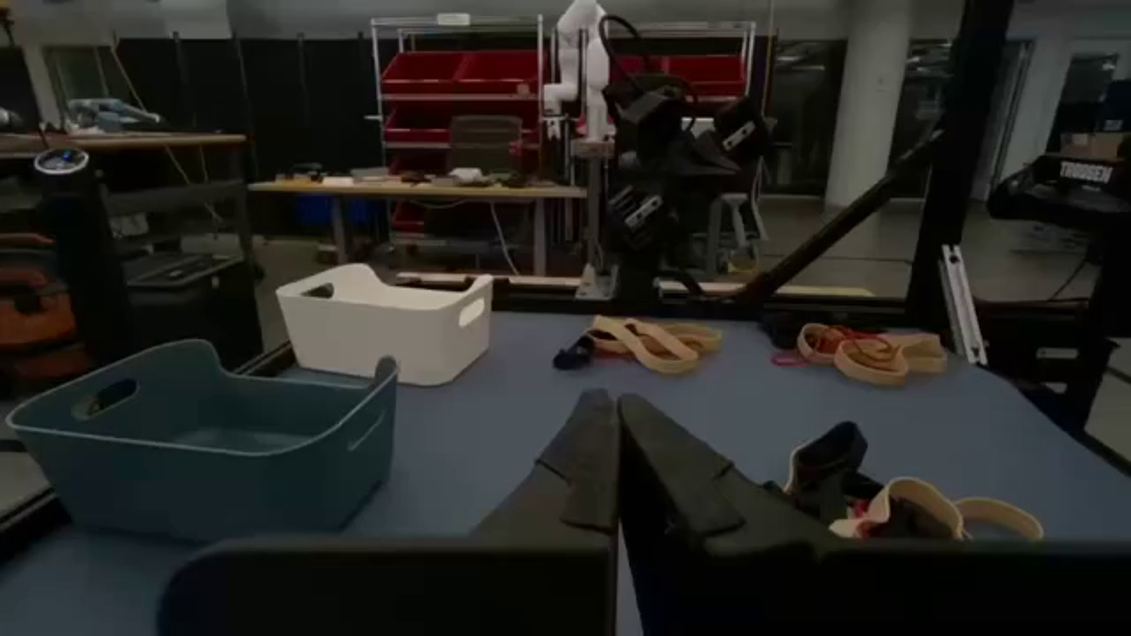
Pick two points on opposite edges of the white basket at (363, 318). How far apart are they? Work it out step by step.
True size ≈ 20.4 cm
Edge pixels: (283, 313), (489, 333)
Size in the image = √((489 - 283)² + (333 - 313)²) = 207 px
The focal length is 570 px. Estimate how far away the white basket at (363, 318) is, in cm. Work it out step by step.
Distance = focal length × true size / size in the image = 570 × 20.4 / 207 = 56.2 cm
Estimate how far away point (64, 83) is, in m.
3.284
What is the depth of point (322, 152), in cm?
344.8
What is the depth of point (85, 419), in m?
0.379
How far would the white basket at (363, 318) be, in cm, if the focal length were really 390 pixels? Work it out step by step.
Distance = focal length × true size / size in the image = 390 × 20.4 / 207 = 38.4 cm
